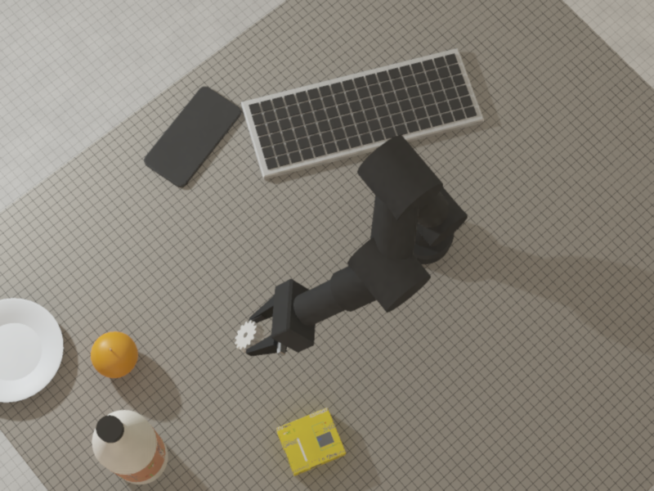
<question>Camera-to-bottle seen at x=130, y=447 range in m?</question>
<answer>1.28</answer>
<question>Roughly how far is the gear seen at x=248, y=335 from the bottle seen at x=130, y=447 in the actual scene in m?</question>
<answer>0.20</answer>
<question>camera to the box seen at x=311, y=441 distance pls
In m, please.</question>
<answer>1.49</answer>
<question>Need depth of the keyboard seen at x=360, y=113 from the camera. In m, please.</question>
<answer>1.66</answer>
